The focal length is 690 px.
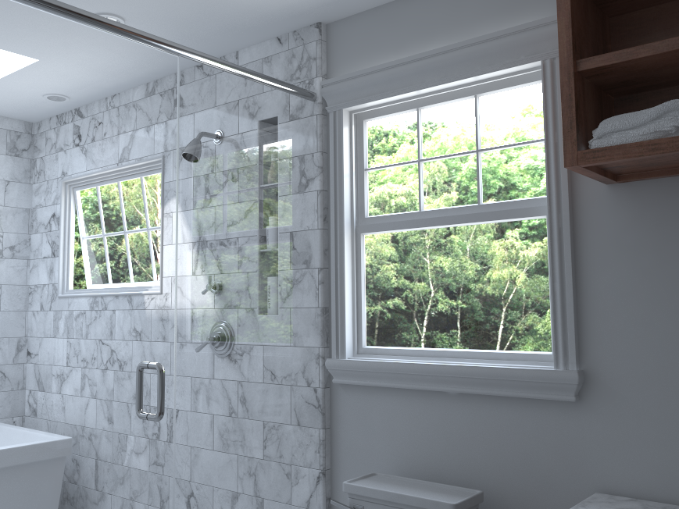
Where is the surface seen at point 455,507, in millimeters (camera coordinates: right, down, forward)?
(357, 779, 2156)

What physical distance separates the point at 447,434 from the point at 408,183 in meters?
13.5

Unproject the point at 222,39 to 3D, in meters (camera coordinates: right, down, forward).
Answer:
(-0.53, -0.97, 3.10)

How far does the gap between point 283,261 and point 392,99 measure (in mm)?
3371

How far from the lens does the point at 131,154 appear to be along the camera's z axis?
6.29m

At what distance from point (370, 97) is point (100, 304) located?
3.67m

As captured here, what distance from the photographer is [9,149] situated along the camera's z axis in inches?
252

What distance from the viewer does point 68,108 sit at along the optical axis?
21.7ft

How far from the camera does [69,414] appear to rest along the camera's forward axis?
525 centimetres

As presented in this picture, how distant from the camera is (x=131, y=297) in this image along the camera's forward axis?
557 centimetres

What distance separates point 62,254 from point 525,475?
4788 millimetres

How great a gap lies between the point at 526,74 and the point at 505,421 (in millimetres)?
1204

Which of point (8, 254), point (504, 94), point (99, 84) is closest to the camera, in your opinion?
point (8, 254)

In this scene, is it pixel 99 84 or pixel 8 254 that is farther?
pixel 99 84

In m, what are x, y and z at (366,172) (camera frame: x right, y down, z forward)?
(0.11, -0.34, 2.88)

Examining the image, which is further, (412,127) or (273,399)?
(412,127)

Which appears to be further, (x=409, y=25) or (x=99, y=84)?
(x=99, y=84)

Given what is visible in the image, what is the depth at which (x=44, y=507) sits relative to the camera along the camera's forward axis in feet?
15.1

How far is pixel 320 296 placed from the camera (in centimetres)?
284

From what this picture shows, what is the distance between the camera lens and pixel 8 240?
5995 mm

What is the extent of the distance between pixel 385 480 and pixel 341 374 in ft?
1.50

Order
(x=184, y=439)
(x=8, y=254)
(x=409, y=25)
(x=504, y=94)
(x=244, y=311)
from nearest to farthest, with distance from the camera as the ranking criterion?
(x=409, y=25) < (x=184, y=439) < (x=244, y=311) < (x=8, y=254) < (x=504, y=94)

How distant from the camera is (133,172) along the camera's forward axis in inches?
246
